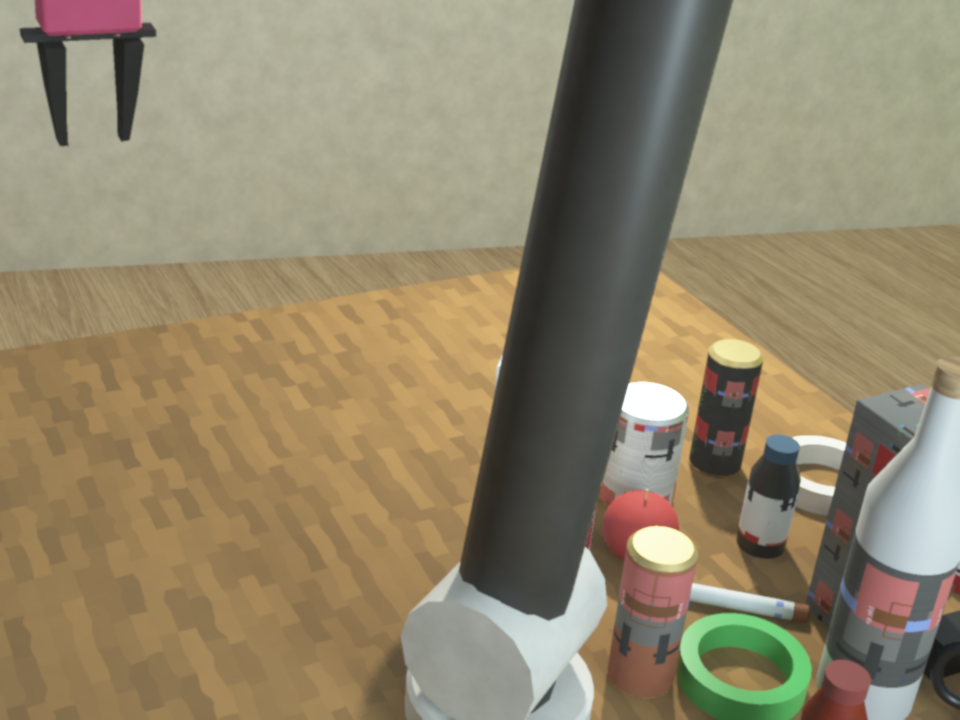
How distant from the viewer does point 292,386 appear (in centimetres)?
137.0

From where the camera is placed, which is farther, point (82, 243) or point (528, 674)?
point (82, 243)

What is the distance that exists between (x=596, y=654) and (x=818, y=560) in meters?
0.21

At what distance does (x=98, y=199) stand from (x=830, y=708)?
9.656ft

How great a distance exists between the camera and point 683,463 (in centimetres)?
129.3

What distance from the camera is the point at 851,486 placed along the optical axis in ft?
3.37

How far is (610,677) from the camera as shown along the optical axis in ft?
3.30

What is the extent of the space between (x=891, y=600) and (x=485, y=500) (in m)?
0.32

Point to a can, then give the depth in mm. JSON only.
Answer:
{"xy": [647, 443], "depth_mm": 1161}

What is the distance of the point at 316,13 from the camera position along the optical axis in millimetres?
3331

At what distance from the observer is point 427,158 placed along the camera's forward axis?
3.62 metres

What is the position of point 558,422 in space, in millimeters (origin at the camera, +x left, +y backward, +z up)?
(-48, -785, -39)

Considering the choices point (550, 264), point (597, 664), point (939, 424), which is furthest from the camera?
point (597, 664)

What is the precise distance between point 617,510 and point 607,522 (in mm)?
15

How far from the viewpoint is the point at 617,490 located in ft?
3.92

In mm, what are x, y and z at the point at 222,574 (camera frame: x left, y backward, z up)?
(221, -1093, -184)

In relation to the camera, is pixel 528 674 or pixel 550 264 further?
pixel 528 674

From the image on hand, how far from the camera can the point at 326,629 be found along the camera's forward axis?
1042 mm
